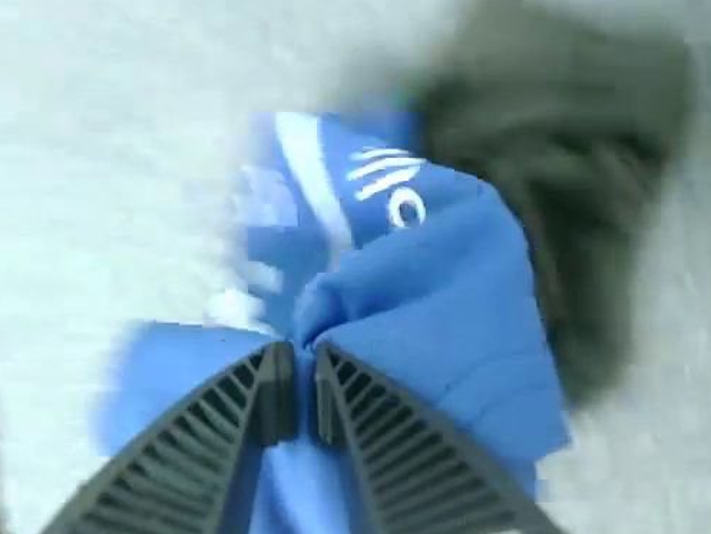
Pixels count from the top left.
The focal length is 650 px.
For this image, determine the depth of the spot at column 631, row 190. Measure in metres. About 0.193 metres.
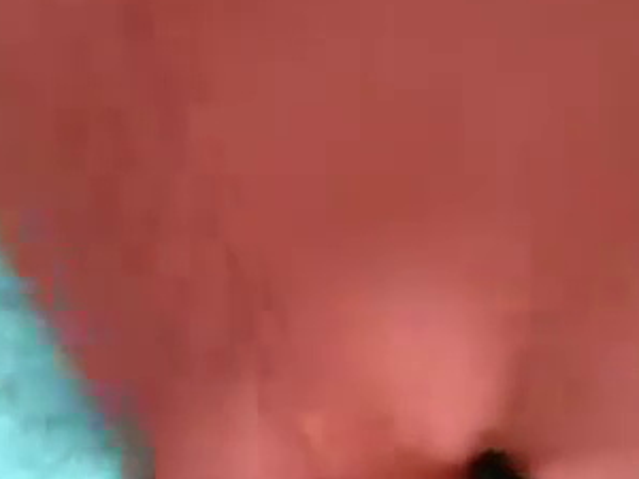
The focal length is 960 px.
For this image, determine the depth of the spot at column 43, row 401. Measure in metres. About 0.107 metres.
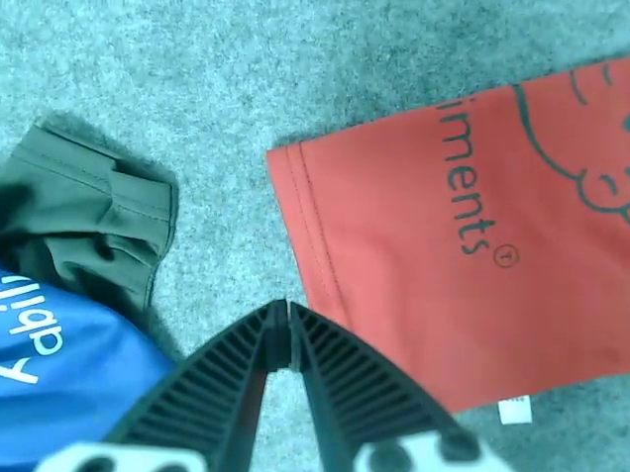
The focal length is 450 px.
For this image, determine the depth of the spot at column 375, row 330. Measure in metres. About 0.226 metres.
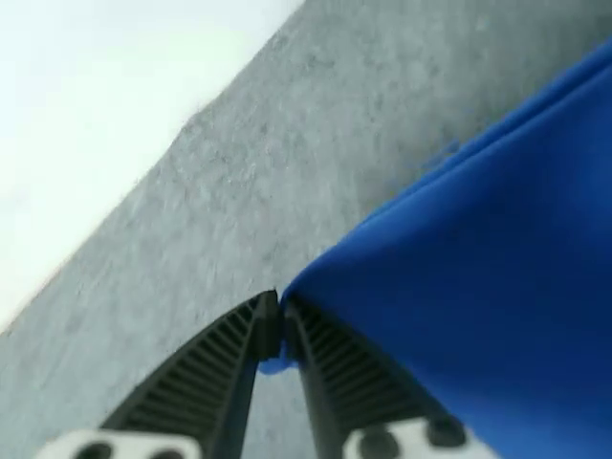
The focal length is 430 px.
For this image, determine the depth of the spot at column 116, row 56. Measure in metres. About 0.268 metres.
